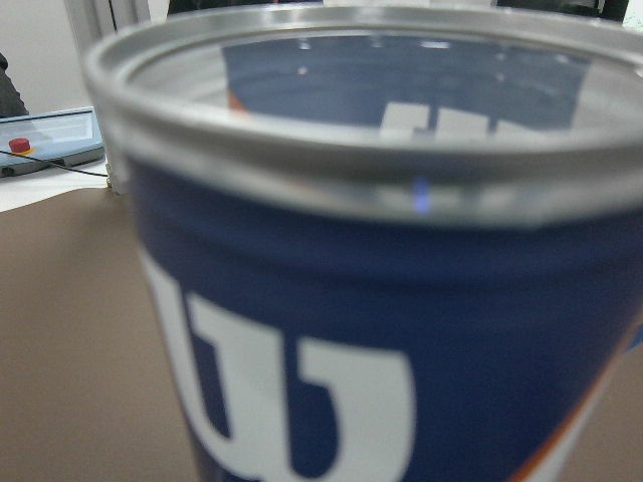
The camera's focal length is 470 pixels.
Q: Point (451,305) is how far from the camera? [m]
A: 0.104 metres.
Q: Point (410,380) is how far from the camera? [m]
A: 0.103 metres.
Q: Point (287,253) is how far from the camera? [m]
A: 0.101 metres.
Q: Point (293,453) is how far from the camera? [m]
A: 0.108 metres.
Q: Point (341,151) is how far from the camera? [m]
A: 0.109 metres.
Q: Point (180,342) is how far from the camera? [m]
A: 0.162 metres.
